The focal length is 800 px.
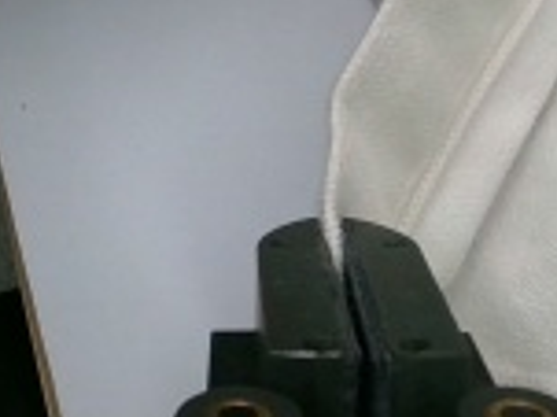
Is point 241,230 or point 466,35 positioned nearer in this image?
point 466,35

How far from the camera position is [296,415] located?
0.237 feet

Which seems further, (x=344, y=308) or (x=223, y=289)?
(x=223, y=289)

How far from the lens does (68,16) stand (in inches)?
8.39

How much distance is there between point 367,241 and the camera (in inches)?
4.15

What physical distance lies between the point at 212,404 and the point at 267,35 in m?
0.15

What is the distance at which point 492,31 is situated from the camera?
154 millimetres

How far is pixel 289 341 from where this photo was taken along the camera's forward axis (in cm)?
8.2

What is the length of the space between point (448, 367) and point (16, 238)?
123 millimetres

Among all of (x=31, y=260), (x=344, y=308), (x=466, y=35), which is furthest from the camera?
(x=31, y=260)

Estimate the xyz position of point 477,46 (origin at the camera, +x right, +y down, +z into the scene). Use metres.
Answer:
(0.037, -0.030, 0.150)

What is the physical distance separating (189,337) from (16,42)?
99mm

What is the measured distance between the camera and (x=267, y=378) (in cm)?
8.0

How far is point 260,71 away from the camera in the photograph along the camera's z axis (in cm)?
20.0

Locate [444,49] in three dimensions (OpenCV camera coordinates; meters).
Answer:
(0.029, -0.028, 0.142)

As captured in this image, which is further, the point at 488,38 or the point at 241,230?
the point at 241,230

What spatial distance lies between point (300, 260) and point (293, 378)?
0.02m

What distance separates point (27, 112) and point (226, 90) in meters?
0.05

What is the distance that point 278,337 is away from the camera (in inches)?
3.24

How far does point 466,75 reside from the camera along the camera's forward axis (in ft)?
0.49

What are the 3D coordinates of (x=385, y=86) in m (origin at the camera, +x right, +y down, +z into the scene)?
(0.017, -0.020, 0.131)

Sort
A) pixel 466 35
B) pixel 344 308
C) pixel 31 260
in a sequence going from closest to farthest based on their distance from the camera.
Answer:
pixel 344 308 < pixel 466 35 < pixel 31 260
